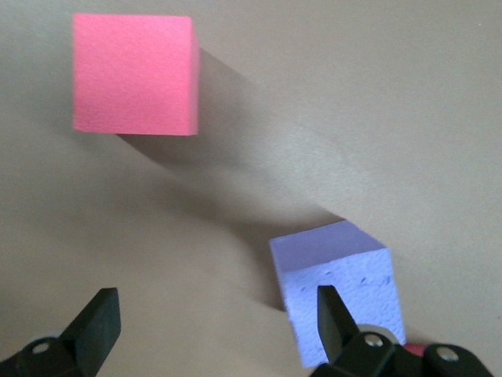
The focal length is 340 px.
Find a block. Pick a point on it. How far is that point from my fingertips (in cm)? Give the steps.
Where the fingertips would meet: pixel (218, 292), depth ≈ 16.4 cm
Block: pixel (136, 63), depth ≈ 17.1 cm
Ahead = object depth - fingertip depth = 17.1 - 16.4 = 0.7 cm
Right of the fingertips ≈ -4.3 cm
Down from the fingertips ≈ -11.4 cm
Distance = √(ahead² + right² + down²) = √(0.7² + (-4.3)² + (-11.4)²) = 12.2 cm
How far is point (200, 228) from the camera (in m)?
0.239
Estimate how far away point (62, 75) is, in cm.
22.6
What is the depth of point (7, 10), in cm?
22.1
